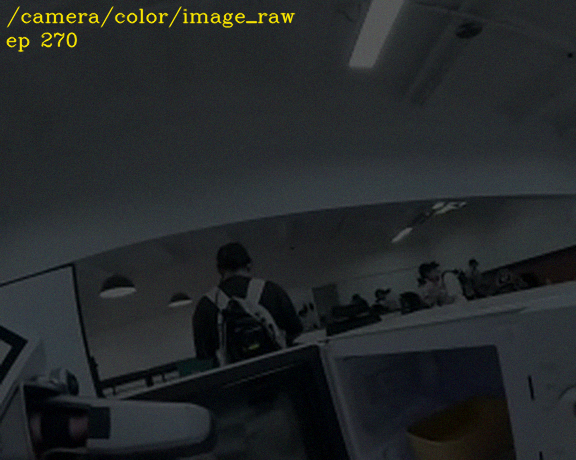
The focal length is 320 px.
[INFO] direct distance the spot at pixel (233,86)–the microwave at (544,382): 3.81 metres
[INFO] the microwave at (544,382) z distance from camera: 0.16 metres
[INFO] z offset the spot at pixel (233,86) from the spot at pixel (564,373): 3.38 metres
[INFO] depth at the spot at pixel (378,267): 5.22 metres
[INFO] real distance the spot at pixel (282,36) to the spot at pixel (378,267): 3.62 metres
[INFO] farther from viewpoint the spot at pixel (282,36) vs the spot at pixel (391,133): The spot at pixel (391,133)
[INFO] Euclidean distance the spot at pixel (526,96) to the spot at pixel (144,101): 4.43 metres
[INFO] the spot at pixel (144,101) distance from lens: 3.44 metres
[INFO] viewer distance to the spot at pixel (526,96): 3.48 metres
